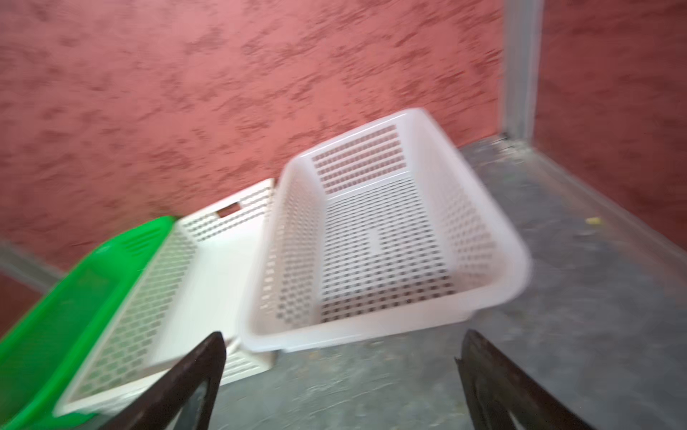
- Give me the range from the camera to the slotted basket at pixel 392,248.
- 35.5 cm
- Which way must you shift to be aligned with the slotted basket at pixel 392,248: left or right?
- right
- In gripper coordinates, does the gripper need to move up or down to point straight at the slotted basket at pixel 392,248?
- down
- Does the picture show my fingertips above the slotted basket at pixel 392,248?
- no
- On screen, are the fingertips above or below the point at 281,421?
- above
